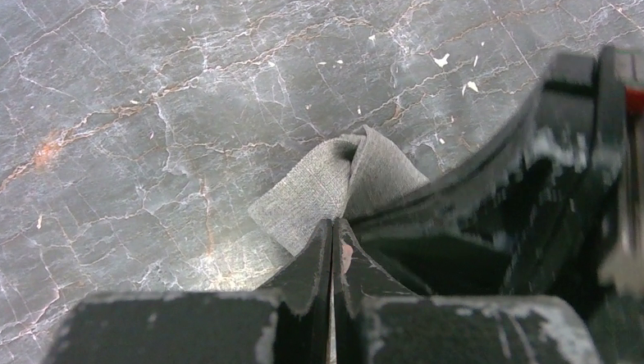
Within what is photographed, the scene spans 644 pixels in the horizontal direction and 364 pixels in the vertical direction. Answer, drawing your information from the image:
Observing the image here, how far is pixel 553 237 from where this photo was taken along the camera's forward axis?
73 millimetres

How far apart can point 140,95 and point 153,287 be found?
0.106 meters

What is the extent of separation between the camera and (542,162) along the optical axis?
2.64 inches

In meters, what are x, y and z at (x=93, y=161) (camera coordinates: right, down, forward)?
(-0.123, -0.011, 0.196)

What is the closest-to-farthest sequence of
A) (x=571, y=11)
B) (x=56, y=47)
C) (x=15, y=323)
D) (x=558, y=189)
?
(x=558, y=189), (x=15, y=323), (x=56, y=47), (x=571, y=11)

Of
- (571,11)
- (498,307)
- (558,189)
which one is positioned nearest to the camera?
(498,307)

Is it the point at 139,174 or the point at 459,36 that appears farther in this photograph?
the point at 459,36

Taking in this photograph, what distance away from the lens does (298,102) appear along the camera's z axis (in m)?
0.209

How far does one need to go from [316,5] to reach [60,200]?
181 mm

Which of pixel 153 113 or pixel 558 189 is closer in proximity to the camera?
pixel 558 189

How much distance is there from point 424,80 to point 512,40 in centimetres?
6.9

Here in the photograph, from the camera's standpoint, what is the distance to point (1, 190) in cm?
19.0

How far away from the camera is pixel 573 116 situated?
6.9 centimetres

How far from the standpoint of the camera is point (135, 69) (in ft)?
0.670

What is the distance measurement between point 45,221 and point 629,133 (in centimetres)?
24.3

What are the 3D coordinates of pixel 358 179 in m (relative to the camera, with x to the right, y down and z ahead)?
(0.017, -0.001, 0.163)

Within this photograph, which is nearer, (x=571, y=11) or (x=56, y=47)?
(x=56, y=47)

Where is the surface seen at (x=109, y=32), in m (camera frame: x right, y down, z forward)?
(-0.121, -0.085, 0.206)

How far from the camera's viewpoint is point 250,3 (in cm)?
21.5

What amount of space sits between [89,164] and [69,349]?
195mm

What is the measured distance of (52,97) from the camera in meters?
0.199

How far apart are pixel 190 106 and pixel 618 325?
20.4cm

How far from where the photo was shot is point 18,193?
191 mm
